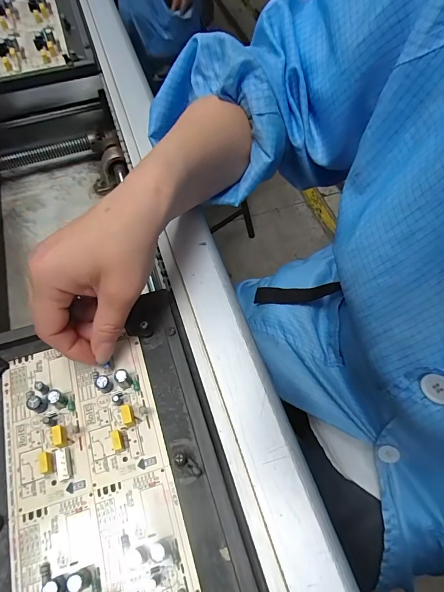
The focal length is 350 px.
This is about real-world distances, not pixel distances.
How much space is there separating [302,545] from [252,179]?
269 millimetres

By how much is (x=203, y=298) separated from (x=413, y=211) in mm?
153

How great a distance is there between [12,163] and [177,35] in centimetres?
79.7

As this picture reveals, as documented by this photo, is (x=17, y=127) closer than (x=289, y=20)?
No

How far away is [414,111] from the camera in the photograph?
0.23 meters

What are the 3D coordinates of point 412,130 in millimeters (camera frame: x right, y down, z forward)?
(119, -103, 236)

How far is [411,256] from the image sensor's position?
9.12 inches

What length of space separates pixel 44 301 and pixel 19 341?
0.244ft

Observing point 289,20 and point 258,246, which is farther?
point 258,246

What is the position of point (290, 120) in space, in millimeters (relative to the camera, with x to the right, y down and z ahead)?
(59, -152, 323)

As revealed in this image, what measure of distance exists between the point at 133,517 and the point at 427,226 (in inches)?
9.92

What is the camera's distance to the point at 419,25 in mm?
204

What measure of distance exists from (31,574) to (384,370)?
0.26 metres

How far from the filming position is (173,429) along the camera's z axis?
24.0 centimetres

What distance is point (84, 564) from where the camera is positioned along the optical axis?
198 mm

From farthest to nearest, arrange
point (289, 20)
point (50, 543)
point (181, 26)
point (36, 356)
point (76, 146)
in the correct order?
point (181, 26), point (76, 146), point (289, 20), point (36, 356), point (50, 543)

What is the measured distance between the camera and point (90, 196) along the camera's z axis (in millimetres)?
495

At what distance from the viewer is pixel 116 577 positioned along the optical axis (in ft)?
0.64

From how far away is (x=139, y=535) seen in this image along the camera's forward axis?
20.6 centimetres

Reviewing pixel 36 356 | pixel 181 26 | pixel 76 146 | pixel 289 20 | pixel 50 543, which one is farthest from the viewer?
pixel 181 26

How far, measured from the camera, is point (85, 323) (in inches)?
10.00

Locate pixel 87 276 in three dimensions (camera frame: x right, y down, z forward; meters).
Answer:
(-0.082, -0.011, 0.211)

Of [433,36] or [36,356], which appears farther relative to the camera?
[36,356]
